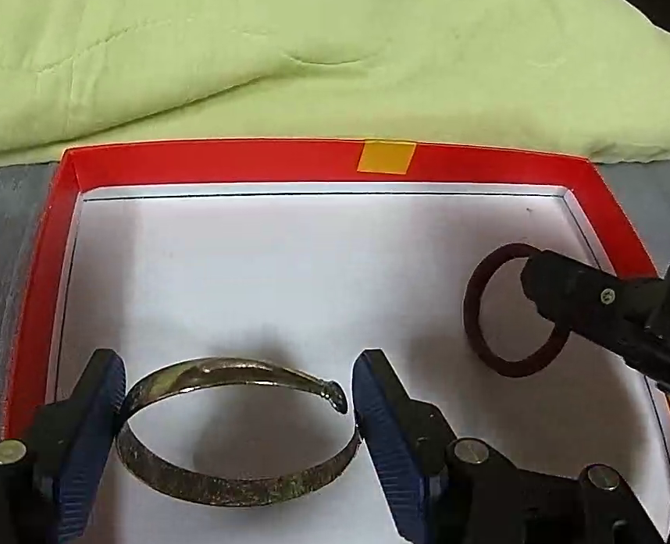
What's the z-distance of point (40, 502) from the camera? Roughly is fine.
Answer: 0.06 metres
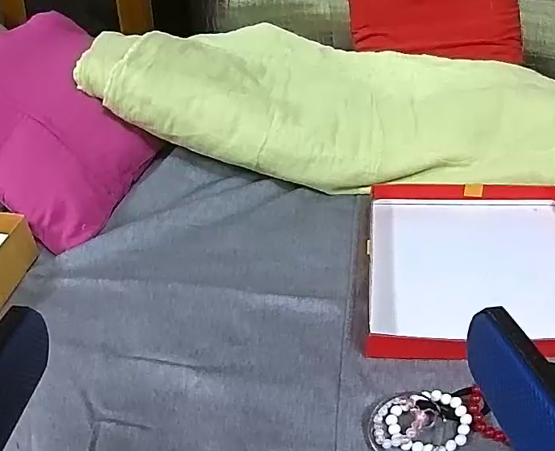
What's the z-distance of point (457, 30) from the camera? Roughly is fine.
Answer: 1.01 metres
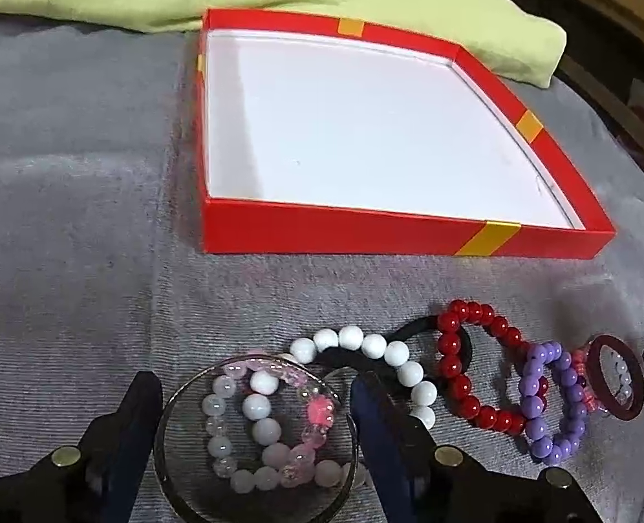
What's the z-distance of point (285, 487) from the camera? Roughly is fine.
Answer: 0.12 metres
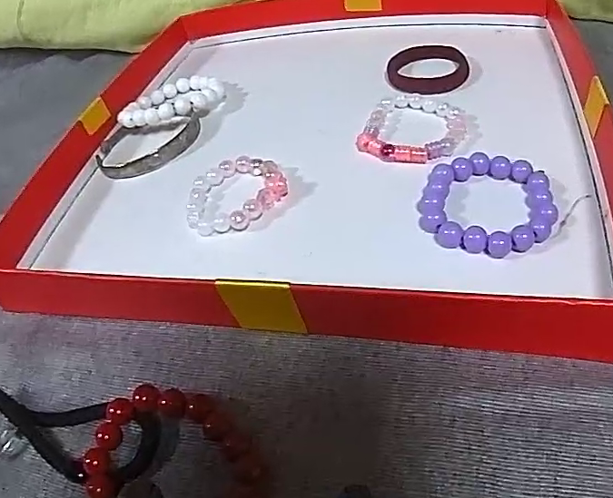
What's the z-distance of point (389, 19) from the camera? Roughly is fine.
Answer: 0.36 metres
